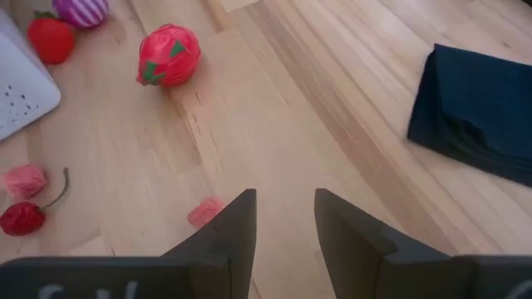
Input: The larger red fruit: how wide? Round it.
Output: 2 inches
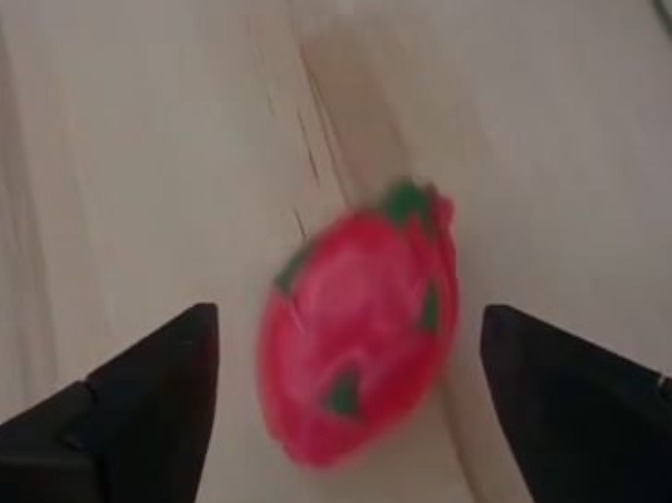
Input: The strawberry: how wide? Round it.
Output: 2 inches
